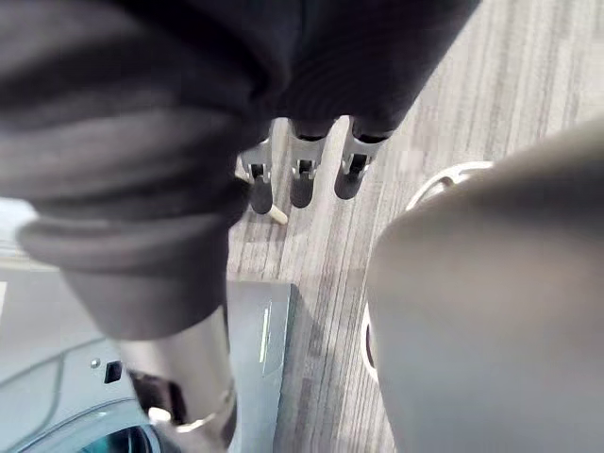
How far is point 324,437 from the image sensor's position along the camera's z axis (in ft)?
1.866

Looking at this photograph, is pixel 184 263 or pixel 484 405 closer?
pixel 184 263

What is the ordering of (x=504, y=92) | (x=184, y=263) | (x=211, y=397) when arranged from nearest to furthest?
(x=184, y=263)
(x=211, y=397)
(x=504, y=92)

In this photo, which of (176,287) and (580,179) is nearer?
(176,287)

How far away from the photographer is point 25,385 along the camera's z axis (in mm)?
179

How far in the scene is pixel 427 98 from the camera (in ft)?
1.895

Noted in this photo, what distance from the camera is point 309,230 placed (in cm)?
62.8

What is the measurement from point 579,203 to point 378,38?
2.65 inches

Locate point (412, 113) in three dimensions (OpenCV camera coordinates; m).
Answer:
(0.243, -0.253, 0.583)

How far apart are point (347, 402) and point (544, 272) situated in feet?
1.932

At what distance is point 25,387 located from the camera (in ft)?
0.589

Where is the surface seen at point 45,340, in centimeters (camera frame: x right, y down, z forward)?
(-16.7, 6.9, 18.9)

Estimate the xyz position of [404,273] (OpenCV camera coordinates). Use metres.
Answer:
(0.033, 0.011, 0.085)

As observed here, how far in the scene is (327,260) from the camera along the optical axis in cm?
60.8

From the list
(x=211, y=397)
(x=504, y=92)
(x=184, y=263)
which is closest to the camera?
(x=184, y=263)

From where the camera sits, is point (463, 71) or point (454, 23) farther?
point (463, 71)

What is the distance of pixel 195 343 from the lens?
0.227ft

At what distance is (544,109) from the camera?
0.511m

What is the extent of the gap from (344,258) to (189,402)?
53.8 centimetres

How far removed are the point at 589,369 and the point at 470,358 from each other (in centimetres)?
3.6

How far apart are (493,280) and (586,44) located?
74.8 cm

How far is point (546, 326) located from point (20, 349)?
0.265 metres

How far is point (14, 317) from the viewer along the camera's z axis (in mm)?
187
